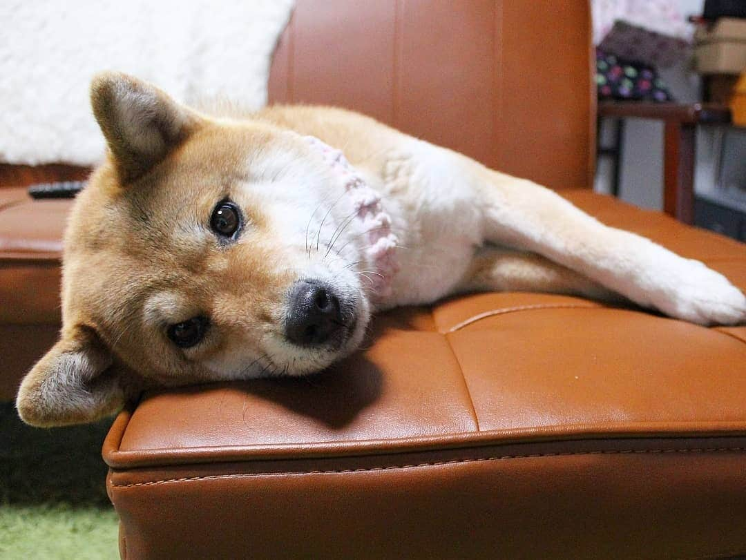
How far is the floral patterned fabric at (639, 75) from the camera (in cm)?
86.0
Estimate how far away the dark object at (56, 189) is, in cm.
56.6
